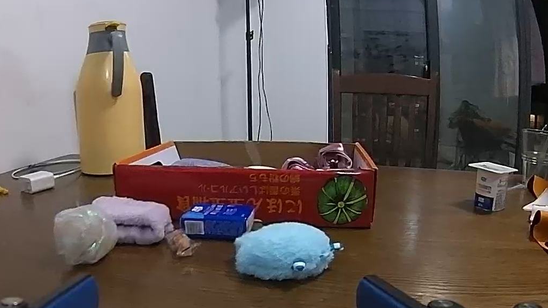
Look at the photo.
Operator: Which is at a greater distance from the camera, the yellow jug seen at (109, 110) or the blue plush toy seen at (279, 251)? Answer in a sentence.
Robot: Between the yellow jug seen at (109, 110) and the blue plush toy seen at (279, 251), the more distant from the lens is the yellow jug.
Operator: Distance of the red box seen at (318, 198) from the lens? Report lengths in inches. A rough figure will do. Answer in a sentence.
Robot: Along the camera's viewing axis, the red box seen at (318, 198) is 18 in out.
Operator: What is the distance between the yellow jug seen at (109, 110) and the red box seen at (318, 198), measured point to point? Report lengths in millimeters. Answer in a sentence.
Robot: distance from the yellow jug seen at (109, 110) to the red box seen at (318, 198) is roughly 467 mm
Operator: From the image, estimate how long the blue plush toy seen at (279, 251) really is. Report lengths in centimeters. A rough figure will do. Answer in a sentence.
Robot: The estimated length of the blue plush toy seen at (279, 251) is 9 cm.
